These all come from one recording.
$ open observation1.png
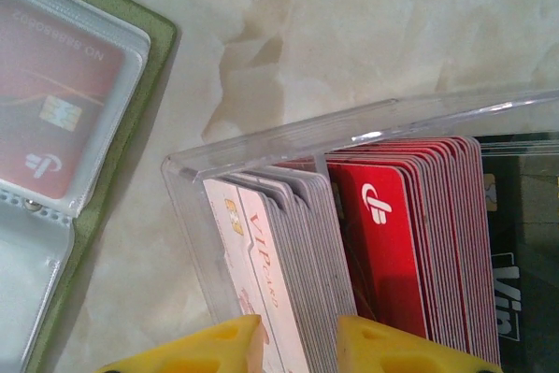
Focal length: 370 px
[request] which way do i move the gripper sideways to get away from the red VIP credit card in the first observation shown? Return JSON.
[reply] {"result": "right"}
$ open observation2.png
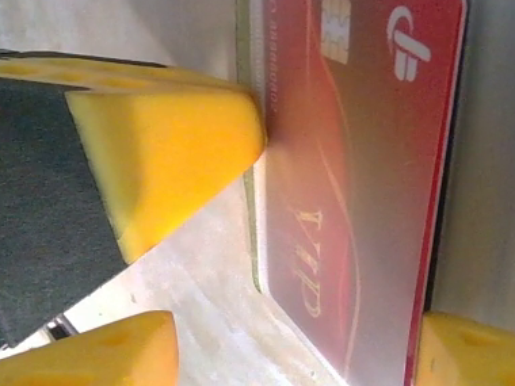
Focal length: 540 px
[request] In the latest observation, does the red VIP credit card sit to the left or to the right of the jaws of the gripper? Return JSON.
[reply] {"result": "right"}
